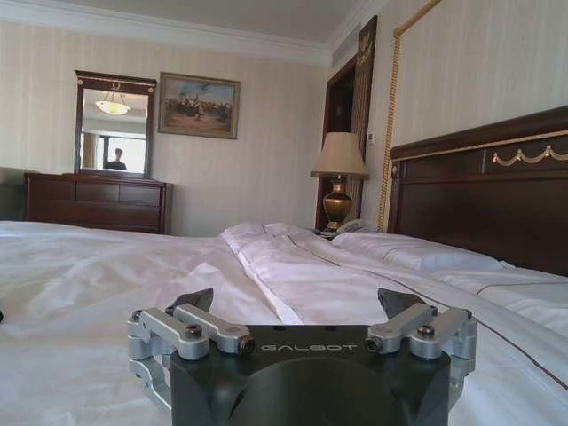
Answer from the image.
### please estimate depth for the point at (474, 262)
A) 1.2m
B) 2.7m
A) 1.2m

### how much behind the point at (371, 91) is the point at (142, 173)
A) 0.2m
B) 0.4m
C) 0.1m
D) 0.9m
D) 0.9m

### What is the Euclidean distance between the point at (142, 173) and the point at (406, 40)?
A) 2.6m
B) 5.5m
A) 2.6m

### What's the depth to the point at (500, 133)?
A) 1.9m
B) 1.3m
B) 1.3m

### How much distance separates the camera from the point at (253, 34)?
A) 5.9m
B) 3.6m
B) 3.6m

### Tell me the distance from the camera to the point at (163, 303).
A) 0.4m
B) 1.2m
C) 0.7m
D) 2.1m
C) 0.7m

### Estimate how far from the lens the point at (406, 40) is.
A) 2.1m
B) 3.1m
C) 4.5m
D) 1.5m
A) 2.1m

